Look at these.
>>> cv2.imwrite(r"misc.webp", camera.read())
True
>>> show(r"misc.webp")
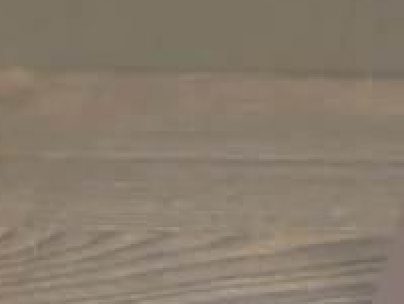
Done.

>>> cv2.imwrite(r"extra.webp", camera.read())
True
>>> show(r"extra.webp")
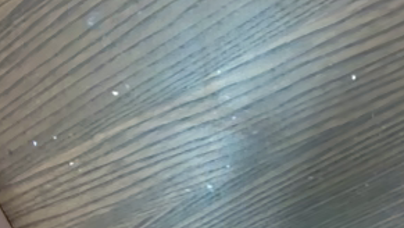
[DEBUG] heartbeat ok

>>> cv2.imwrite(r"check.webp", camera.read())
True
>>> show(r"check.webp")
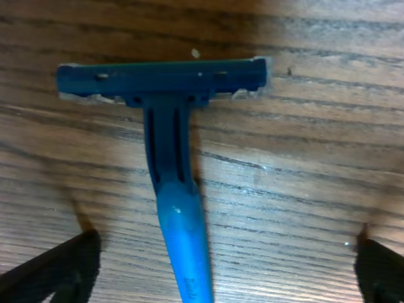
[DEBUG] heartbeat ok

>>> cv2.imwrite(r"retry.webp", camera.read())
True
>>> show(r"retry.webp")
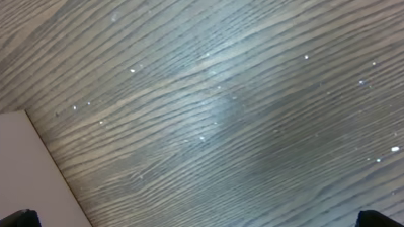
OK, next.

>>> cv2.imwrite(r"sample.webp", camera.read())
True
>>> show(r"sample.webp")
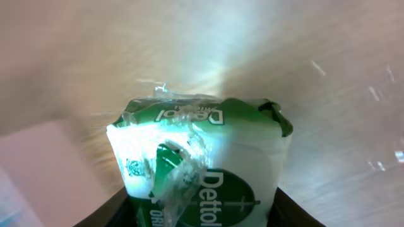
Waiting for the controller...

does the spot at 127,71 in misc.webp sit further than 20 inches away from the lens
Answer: Yes
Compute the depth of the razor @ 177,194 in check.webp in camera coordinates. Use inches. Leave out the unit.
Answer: 2.5
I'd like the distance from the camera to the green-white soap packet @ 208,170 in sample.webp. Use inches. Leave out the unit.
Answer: 2.4
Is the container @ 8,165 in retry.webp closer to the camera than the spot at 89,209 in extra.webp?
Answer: Yes
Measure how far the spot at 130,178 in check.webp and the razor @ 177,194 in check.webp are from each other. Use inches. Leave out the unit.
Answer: 1.0
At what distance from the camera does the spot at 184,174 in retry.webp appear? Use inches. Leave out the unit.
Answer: 13.3
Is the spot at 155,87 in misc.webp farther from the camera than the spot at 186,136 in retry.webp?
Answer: Yes
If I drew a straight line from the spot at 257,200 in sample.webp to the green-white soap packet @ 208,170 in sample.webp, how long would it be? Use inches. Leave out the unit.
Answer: 0.8
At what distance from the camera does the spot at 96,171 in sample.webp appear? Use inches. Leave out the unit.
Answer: 10.3
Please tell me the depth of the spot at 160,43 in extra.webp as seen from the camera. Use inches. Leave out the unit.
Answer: 13.0
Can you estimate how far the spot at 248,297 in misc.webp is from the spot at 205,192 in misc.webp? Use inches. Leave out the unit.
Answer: 4.1
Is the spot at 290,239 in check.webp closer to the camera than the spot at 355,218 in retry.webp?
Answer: Yes
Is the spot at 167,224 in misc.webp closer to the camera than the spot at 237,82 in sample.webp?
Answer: No
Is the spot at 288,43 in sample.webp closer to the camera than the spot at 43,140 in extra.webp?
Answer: Yes
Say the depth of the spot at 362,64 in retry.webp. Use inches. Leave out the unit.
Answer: 11.9
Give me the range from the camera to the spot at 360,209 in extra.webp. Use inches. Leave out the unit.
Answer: 12.2
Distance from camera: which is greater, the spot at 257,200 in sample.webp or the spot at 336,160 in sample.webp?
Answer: spot at 336,160 in sample.webp
